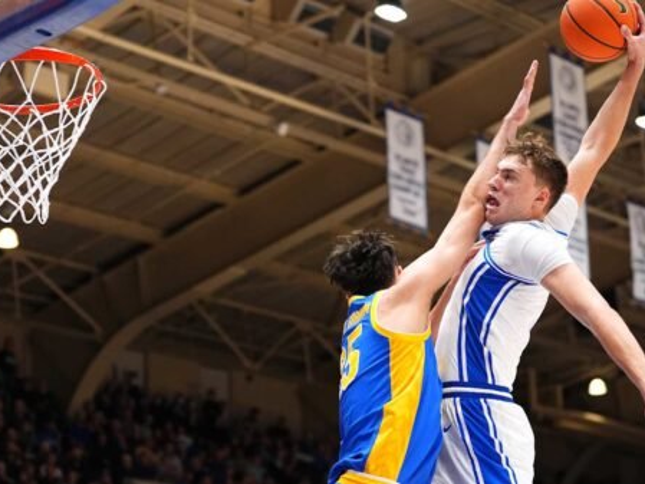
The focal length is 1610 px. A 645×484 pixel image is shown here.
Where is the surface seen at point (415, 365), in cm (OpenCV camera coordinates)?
(34, 45, 588)

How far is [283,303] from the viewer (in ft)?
97.0

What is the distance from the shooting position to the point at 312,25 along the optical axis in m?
21.2

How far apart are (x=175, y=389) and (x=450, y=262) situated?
80.8 feet

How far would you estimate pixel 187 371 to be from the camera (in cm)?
3056

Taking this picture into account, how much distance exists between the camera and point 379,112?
22.0 m

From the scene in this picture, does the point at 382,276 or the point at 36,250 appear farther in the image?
the point at 36,250

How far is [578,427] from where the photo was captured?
33.8 meters

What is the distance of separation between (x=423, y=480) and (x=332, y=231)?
67.1ft

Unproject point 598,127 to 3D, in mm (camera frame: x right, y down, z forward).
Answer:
(1105, -460, 6463)

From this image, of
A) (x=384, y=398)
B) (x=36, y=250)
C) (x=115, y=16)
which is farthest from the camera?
(x=36, y=250)

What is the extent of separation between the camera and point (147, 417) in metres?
27.1

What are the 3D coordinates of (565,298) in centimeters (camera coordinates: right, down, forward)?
(82, 19, 544)

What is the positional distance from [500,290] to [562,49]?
44.6ft

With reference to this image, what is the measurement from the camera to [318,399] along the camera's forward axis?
32281 mm

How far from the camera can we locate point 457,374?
5.92 metres

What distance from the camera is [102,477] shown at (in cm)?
2346

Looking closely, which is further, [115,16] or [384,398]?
[115,16]

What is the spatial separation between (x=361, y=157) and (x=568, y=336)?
1192 centimetres

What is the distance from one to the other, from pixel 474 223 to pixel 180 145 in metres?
17.4

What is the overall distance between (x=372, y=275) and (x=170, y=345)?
2453cm

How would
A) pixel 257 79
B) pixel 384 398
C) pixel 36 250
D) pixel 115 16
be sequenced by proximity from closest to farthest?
pixel 384 398 < pixel 115 16 < pixel 257 79 < pixel 36 250

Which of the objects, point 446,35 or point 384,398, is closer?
point 384,398
